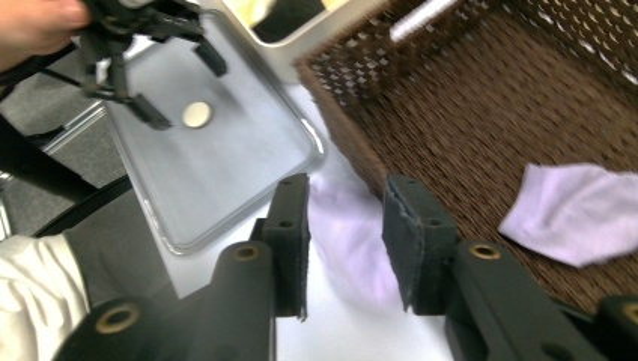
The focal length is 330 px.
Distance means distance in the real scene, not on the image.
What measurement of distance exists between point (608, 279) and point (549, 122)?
5.75 inches

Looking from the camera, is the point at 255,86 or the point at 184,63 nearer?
the point at 255,86

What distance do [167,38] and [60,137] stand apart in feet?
4.338

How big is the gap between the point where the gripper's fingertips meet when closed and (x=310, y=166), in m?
0.238

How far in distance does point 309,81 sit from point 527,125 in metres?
0.225

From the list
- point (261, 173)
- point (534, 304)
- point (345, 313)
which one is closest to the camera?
point (534, 304)

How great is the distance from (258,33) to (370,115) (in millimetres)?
148

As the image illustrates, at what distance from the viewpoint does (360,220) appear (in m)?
0.321

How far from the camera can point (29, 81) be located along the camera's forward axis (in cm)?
149.0

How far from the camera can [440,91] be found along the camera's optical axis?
0.346m

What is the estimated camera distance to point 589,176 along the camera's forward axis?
274mm

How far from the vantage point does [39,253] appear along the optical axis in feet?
1.495

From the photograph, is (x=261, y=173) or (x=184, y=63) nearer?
(x=261, y=173)

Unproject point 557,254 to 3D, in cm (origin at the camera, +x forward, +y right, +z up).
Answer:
(26.3, 19.4, -6.1)

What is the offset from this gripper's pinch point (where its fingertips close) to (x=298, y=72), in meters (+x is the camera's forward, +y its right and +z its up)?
(0.138, -0.024, 0.088)

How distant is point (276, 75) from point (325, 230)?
20.0 cm

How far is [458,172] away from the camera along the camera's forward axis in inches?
12.42

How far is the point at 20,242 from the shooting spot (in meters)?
0.463

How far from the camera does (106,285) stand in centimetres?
45.4

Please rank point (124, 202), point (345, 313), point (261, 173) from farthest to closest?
point (124, 202) > point (261, 173) > point (345, 313)

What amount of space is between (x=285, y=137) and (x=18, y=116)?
168.0cm

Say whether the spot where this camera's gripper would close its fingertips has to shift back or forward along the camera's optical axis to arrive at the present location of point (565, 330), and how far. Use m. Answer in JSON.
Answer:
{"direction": "back", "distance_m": 0.063}

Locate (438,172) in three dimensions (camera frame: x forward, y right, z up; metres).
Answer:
(0.319, 0.118, 0.007)

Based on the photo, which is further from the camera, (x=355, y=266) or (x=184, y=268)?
(x=184, y=268)

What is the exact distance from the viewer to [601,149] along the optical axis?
29.8cm

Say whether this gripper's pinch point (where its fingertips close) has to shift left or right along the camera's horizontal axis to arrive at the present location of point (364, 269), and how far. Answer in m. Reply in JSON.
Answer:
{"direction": "right", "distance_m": 0.035}

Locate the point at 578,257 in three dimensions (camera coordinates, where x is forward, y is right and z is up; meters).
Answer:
(0.258, 0.207, -0.062)
